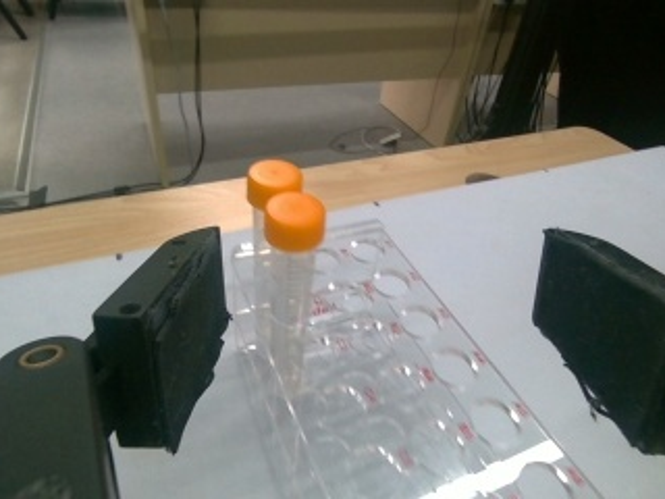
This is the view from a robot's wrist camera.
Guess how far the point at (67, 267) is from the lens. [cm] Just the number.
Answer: 29.0
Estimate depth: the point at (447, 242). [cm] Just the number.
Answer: 34.7
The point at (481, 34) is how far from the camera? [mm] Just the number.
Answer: 1605
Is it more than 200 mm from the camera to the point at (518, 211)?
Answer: yes
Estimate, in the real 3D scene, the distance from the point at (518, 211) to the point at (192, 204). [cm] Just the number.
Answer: 28.2
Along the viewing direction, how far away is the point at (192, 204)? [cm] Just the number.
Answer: 38.8
